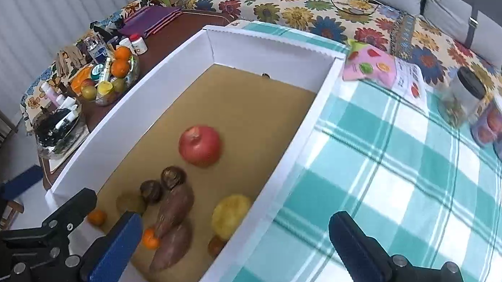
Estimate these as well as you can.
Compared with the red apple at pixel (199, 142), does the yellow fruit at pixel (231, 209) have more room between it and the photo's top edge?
yes
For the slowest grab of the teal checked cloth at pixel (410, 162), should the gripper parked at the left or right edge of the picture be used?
left
